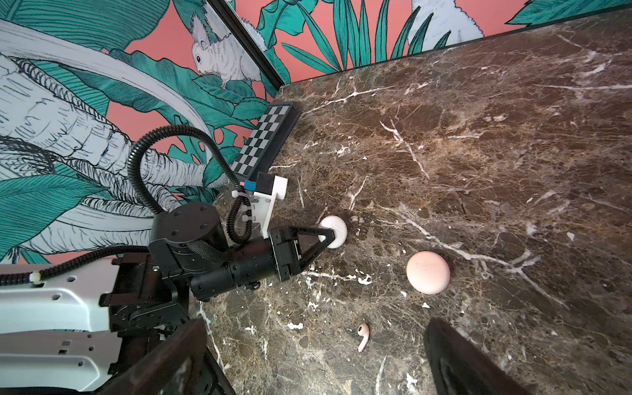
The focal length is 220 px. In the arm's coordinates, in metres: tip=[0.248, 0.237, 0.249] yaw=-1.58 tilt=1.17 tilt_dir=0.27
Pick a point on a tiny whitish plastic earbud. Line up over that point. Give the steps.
Tiny whitish plastic earbud: at (363, 329)
Where the gripper would land: (420, 358)
Offset right in the image ≈ -0.061 m
Offset up in the image ≈ 0.031 m
Image right, in the arm's axes = (cos(yaw), sin(yaw)) = (cos(-1.58), sin(-1.58)) = (-0.009, -1.000)
Image up, in the arm's axes = (-sin(yaw), cos(yaw)) = (1.000, -0.009)
Move = offset right * image right + offset up * image up = -0.061 * (-0.009, -1.000) + 0.031 * (1.000, -0.009) = (0.032, 0.061) m
Goal = tip + move = (0.248, 0.237) + (0.032, 0.061) = (0.280, 0.298) m
Distance to move = sqrt(0.032^2 + 0.061^2) = 0.069 m
Lined up already (within 0.02 m)? 0.069 >= 0.02, so no
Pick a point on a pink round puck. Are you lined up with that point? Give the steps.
Pink round puck: at (426, 269)
Where the gripper would land: (420, 358)
Offset right in the image ≈ 0.035 m
Offset up in the image ≈ 0.085 m
Image right, in the arm's axes = (cos(yaw), sin(yaw)) = (cos(-1.58), sin(-1.58)) = (-0.009, -1.000)
Image up, in the arm's axes = (-sin(yaw), cos(yaw)) = (1.000, -0.009)
Move = offset right * image right + offset up * image up = 0.035 * (-0.009, -1.000) + 0.085 * (1.000, -0.009) = (0.085, -0.036) m
Goal = tip + move = (0.248, 0.237) + (0.085, -0.036) = (0.333, 0.201) m
Distance to move = sqrt(0.085^2 + (-0.036)^2) = 0.092 m
Lined up (within 0.02 m)? 0.092 >= 0.02, so no
